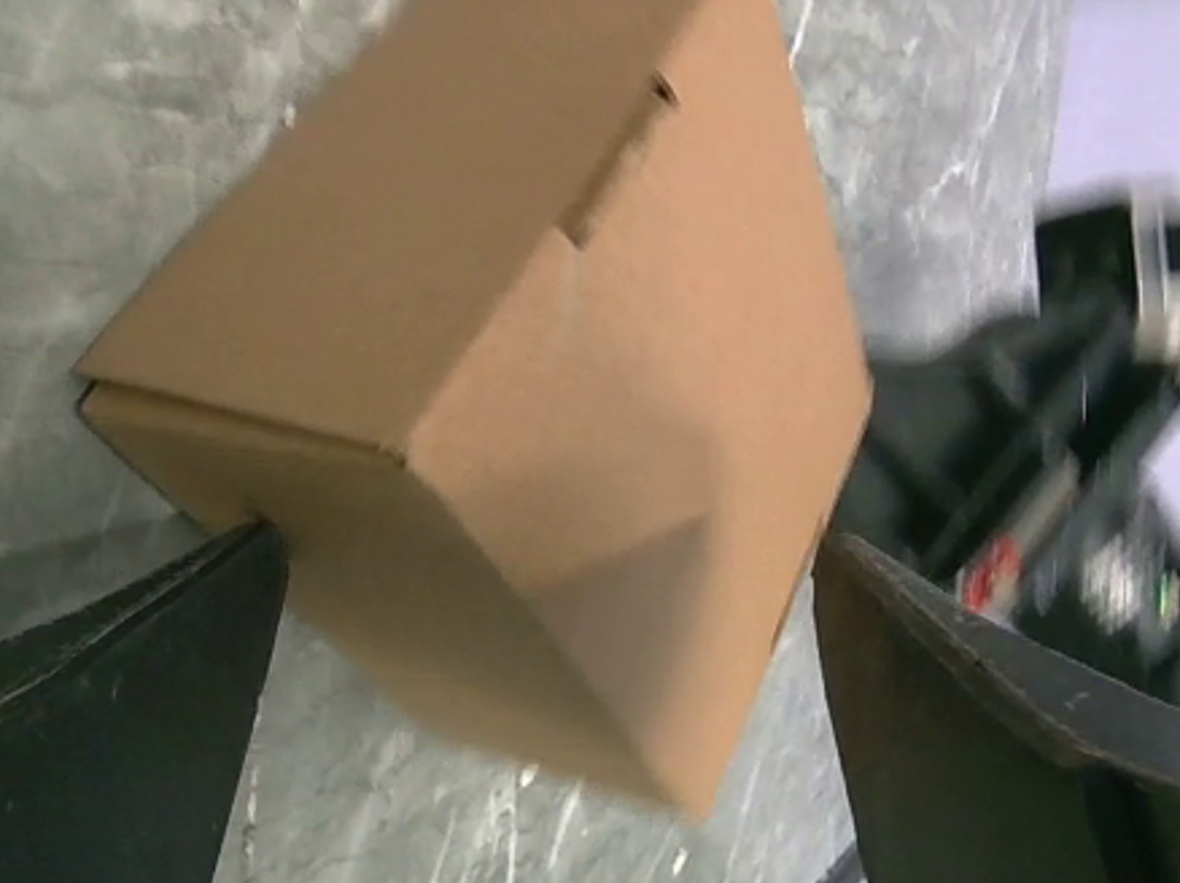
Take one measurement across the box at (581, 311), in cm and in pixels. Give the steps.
Actual span ≈ 12.6 cm
Opposite edges: (348, 652), (777, 26)
Span in pixels = sqrt((777 - 348)^2 + (652 - 26)^2) = 759 px
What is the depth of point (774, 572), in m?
0.193
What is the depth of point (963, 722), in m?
0.090
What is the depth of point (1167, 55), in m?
0.651
